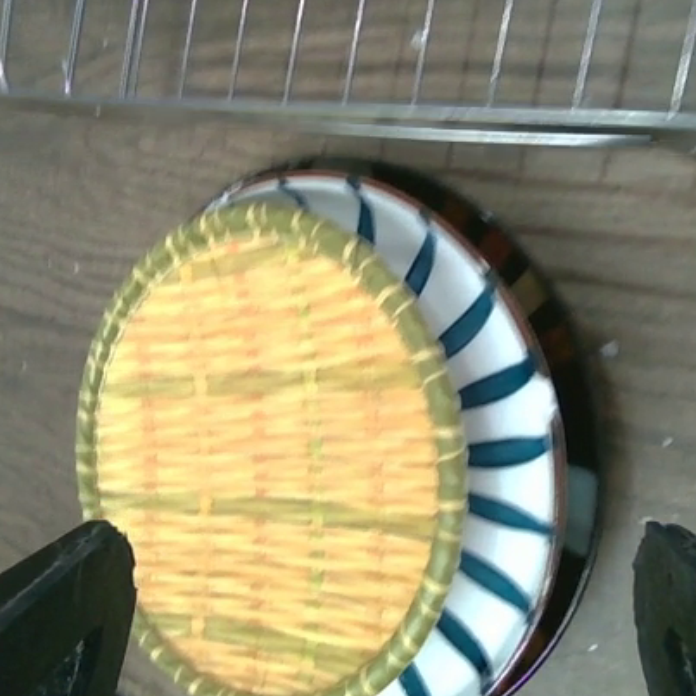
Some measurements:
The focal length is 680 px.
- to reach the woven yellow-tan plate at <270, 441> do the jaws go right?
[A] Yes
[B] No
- [B] No
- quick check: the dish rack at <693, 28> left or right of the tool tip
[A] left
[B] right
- [B] right
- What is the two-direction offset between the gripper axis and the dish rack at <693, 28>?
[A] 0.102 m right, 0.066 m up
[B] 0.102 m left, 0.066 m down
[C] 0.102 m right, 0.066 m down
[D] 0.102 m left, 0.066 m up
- [A] 0.102 m right, 0.066 m up
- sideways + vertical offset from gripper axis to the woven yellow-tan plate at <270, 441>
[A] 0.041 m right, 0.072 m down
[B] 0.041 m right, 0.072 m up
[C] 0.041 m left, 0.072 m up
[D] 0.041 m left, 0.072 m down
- [D] 0.041 m left, 0.072 m down
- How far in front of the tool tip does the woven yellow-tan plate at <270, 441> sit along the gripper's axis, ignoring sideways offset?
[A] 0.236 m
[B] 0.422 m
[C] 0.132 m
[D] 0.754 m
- [C] 0.132 m
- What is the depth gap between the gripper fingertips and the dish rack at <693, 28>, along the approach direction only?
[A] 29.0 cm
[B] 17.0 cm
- [B] 17.0 cm
